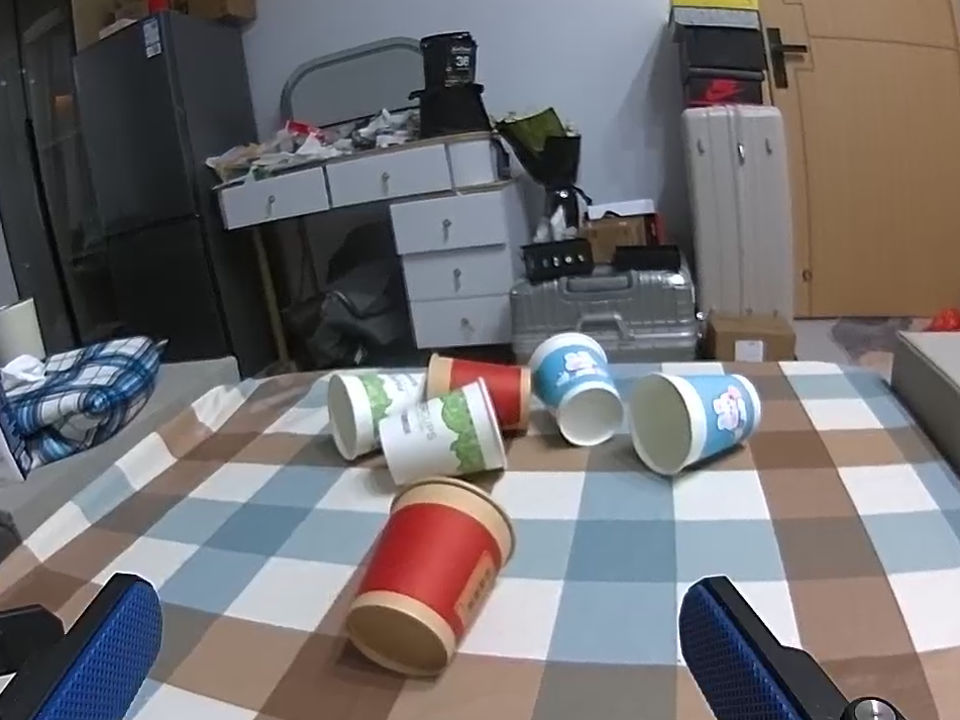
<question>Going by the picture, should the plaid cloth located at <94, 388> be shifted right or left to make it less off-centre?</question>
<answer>right</answer>
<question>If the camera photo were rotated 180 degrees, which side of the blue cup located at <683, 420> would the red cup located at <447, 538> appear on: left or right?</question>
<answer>right</answer>
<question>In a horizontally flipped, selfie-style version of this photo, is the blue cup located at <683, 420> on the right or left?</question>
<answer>left</answer>
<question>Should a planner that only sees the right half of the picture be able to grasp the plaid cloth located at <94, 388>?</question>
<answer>no</answer>
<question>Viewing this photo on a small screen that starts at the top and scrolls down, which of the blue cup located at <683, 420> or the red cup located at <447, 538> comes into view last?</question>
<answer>the red cup</answer>
